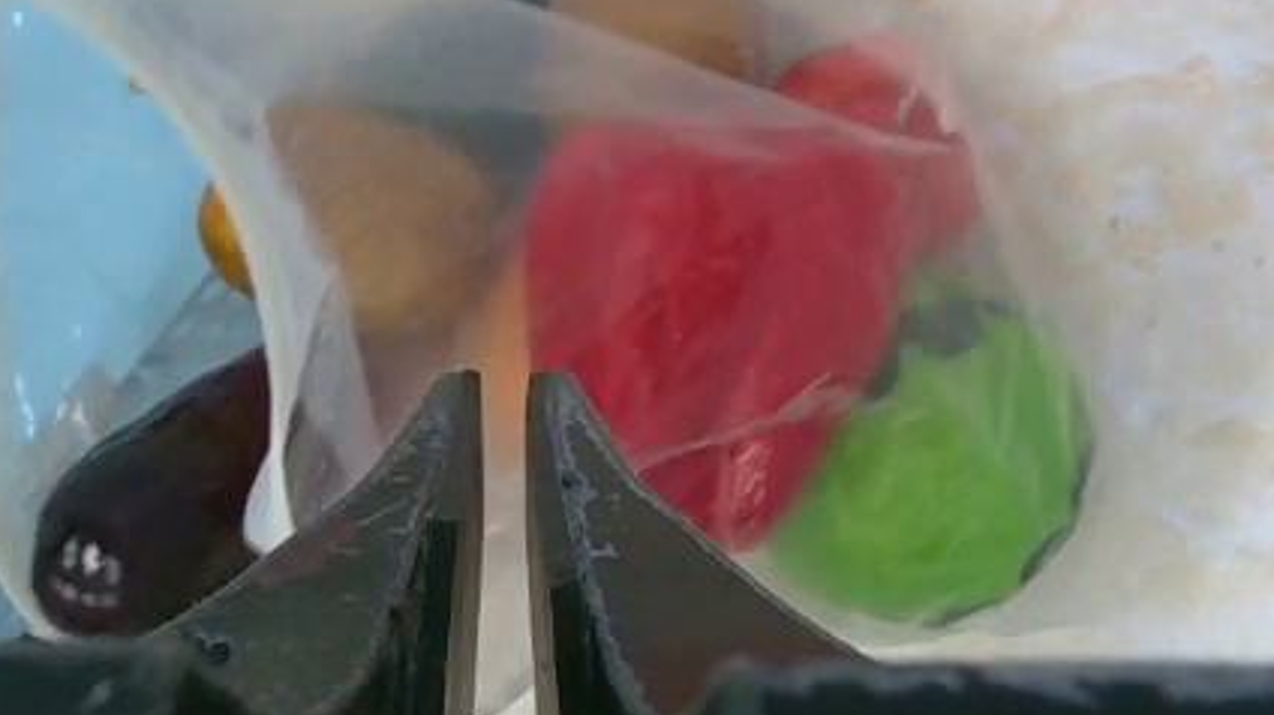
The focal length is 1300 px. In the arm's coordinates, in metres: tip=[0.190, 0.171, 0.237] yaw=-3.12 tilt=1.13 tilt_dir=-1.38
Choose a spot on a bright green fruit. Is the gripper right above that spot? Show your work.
Bright green fruit: pixel (947, 476)
Spot straight below the gripper: (725, 445)
Gap right in the image ~ 0.041 m
Gap up in the image ~ -0.006 m
Image right, in the arm's axes = (cos(yaw), sin(yaw)) = (cos(-3.12), sin(-3.12)) = (-1.000, -0.022)
Image up, in the arm's axes = (-sin(yaw), cos(yaw)) = (0.022, -1.000)
Move = gap right * image right + gap up * image up = 0.041 * (-1.000, -0.022) + (-0.006) * (0.022, -1.000) = (-0.041, 0.005) m
New position = tip + move = (0.190, 0.171) + (-0.041, 0.005) = (0.149, 0.176) m
Distance to move = sqrt((-0.041)**2 + 0.005**2) = 0.041 m
Lined up (within 0.02 m)? 0.041 >= 0.02, so no
